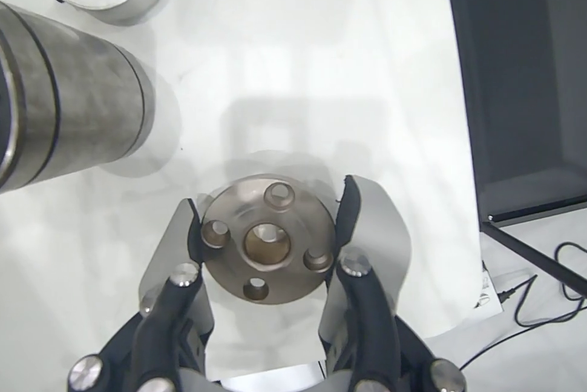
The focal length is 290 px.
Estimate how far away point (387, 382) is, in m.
0.06
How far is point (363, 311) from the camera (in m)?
0.07
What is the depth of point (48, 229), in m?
0.15
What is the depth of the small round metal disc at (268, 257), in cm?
11.8
